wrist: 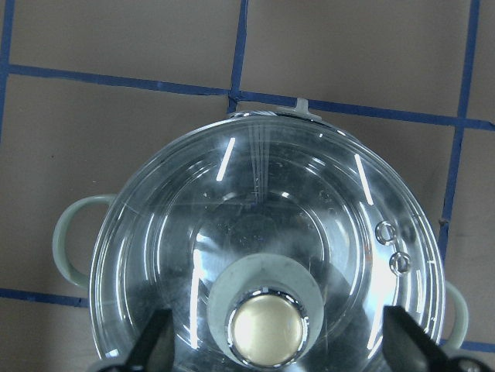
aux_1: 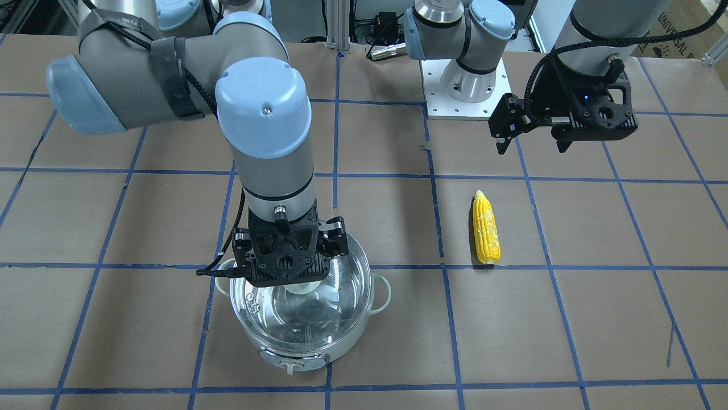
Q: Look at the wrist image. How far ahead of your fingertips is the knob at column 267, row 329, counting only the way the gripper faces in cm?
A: That'd be 2.6 centimeters.
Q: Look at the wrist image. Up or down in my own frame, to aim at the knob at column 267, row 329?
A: Looks like down.
